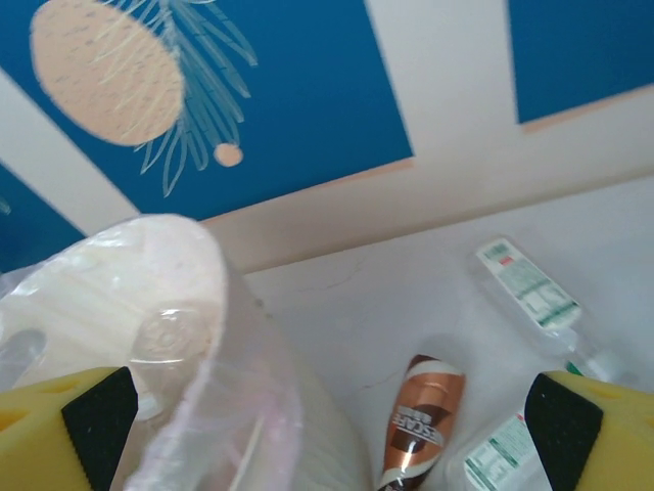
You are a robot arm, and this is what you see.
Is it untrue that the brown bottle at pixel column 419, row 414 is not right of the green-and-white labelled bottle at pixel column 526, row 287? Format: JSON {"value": "no"}
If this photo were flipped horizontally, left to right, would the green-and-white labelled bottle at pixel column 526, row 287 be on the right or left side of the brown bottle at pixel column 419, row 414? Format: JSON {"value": "left"}
